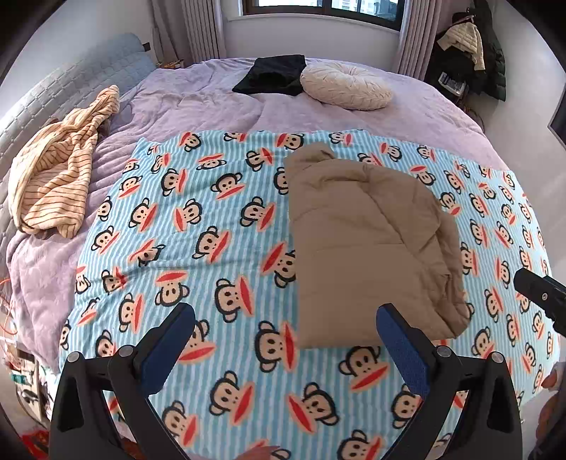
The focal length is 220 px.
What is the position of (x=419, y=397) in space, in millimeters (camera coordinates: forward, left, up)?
(239, -221, -258)

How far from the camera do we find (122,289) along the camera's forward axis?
0.347m

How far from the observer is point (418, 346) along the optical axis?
2.73 inches

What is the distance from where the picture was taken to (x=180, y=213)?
44.3 centimetres

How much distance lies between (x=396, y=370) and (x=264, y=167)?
1.643ft

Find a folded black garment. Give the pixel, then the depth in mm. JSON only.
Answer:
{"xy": [272, 74], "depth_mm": 715}

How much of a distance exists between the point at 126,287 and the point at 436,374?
48.2 cm

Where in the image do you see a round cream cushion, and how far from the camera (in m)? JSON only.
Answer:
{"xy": [345, 87], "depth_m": 0.587}

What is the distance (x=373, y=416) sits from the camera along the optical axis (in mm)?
231

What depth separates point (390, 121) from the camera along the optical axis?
0.624 metres

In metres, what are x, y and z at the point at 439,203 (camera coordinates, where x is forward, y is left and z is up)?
(0.289, -0.254, 0.062)

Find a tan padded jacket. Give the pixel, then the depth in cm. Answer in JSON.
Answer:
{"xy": [368, 241], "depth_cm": 28.0}

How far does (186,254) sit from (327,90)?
68.5 centimetres

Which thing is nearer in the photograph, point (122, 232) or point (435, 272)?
point (435, 272)

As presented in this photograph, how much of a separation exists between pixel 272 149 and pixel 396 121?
0.488 m

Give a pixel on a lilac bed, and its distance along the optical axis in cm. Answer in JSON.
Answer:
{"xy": [198, 96], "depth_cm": 75.8}

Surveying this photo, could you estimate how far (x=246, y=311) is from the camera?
1.122ft

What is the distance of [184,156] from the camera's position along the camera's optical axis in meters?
0.504

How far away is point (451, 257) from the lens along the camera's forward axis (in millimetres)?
288

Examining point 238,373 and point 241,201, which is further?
point 241,201

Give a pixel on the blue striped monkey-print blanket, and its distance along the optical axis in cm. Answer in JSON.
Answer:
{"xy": [198, 226], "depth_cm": 42.5}

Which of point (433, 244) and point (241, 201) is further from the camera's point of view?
point (241, 201)
